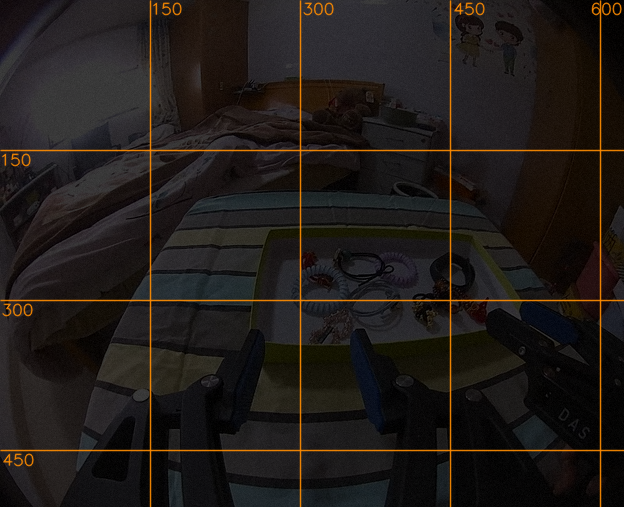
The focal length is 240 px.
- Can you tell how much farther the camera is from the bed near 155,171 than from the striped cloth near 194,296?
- 459 millimetres.
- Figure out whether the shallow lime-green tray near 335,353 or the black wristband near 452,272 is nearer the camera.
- The shallow lime-green tray.
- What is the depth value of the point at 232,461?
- 122 millimetres.
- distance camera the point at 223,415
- 64 millimetres.
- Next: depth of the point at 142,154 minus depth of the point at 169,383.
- 974 millimetres.
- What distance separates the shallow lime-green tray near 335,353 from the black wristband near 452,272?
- 200 millimetres.
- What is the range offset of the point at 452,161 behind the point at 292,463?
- 1116 millimetres.
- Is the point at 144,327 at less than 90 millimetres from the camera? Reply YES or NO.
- NO.
